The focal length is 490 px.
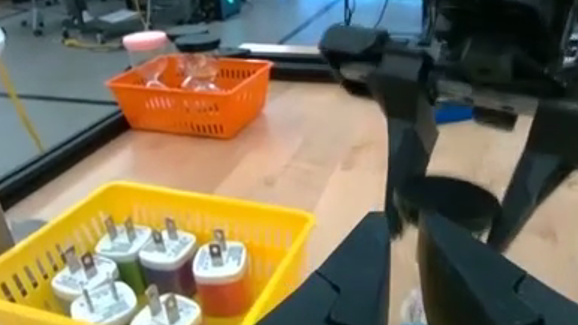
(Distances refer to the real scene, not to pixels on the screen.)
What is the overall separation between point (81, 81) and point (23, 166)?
3.238 m

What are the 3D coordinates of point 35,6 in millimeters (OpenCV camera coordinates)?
(-2284, -1426, 4696)

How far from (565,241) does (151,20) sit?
4.644m

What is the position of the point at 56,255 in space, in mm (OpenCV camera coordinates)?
(-135, 54, 308)

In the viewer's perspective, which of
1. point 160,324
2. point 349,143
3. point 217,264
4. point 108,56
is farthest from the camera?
point 108,56

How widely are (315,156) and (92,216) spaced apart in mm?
216

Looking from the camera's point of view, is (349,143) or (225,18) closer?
(349,143)

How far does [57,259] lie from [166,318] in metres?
0.094

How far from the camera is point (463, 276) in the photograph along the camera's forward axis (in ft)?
0.237

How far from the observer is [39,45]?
4345mm

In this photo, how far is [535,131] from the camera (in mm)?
196

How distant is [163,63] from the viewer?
0.554 metres

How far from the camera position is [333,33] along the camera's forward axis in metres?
0.253

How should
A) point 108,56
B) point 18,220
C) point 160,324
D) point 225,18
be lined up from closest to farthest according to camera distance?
point 160,324, point 18,220, point 108,56, point 225,18

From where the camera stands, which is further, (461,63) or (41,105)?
(41,105)

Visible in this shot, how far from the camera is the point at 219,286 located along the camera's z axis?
286mm

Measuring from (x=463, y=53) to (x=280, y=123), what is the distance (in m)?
0.351

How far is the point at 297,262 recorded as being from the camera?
27.7 cm

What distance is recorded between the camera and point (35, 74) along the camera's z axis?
368.7 cm

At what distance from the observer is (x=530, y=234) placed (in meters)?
0.340

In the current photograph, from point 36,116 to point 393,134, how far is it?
3097mm

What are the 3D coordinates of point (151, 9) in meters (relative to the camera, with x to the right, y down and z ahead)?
(-1.230, -1.400, 4.582)

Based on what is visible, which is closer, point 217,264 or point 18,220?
point 217,264
